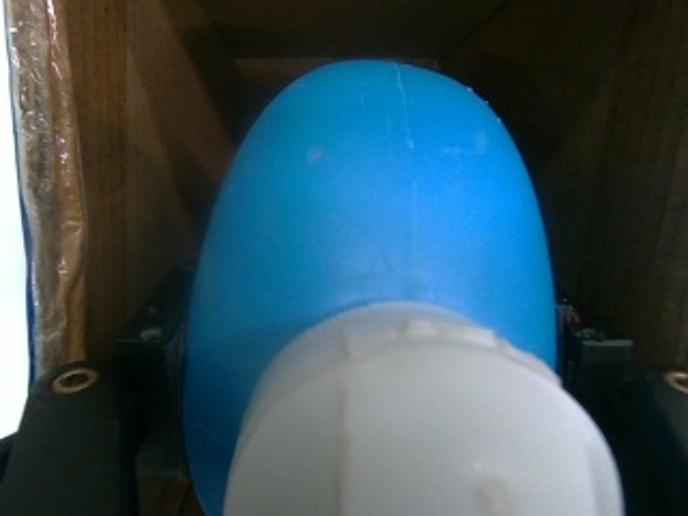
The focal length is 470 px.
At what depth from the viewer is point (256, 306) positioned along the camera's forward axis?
0.234 feet

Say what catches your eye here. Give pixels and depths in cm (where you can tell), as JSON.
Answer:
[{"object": "blue bottle", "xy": [375, 216], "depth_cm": 7.2}, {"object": "white cap", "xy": [418, 431]}, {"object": "open cardboard box", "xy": [127, 162]}]

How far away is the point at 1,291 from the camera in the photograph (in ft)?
0.735

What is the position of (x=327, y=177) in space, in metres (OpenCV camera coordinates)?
(-0.003, -0.013, 0.073)

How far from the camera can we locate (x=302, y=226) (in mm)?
72

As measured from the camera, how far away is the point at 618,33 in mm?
86

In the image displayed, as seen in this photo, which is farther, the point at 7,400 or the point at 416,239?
the point at 7,400

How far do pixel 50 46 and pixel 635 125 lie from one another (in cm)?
9.1

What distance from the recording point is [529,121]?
0.119 m

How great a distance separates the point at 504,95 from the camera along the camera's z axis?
142 mm

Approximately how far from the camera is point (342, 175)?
0.240 ft

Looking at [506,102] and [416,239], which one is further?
[506,102]

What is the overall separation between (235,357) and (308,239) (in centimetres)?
2.2

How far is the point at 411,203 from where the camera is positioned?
74mm

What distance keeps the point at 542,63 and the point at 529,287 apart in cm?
6.0

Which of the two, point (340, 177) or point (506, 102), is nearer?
point (340, 177)

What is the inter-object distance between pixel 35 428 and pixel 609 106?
10.6cm

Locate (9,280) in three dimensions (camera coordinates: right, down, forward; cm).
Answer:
(-17.1, 1.2, 22.3)
